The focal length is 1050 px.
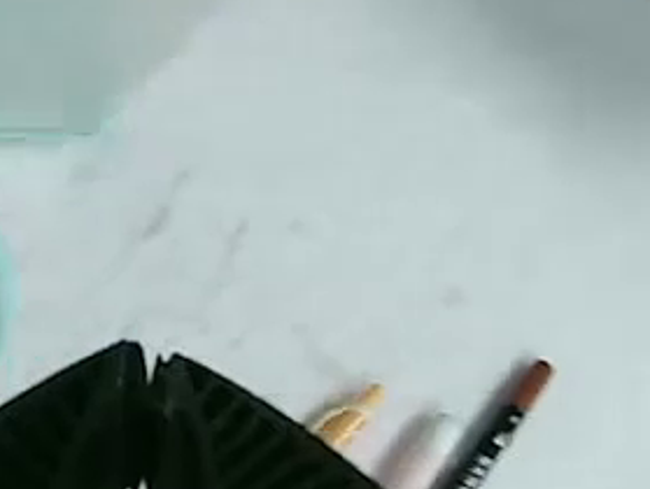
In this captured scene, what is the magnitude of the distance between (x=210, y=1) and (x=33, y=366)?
146 millimetres

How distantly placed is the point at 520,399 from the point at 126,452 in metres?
0.29

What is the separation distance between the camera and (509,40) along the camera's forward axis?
43.3cm

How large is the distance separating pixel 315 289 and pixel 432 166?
0.07 metres

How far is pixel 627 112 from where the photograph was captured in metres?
0.45

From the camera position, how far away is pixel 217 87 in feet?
1.23

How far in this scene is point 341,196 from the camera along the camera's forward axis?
38.9 centimetres

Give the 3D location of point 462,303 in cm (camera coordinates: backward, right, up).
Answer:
(-40.2, 5.1, -2.2)

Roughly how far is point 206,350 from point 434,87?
0.14 m

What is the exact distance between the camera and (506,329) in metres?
0.41

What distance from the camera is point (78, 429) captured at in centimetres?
11.5

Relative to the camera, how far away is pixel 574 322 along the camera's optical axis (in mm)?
422

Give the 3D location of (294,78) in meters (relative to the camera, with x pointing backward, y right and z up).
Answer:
(-0.388, -0.011, 0.062)

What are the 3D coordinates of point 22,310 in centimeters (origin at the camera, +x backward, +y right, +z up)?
(-32.9, -9.7, -2.2)

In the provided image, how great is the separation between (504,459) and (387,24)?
0.553ft

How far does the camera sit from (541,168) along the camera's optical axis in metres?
0.43

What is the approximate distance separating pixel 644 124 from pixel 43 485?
0.39 m

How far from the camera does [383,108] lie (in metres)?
0.40
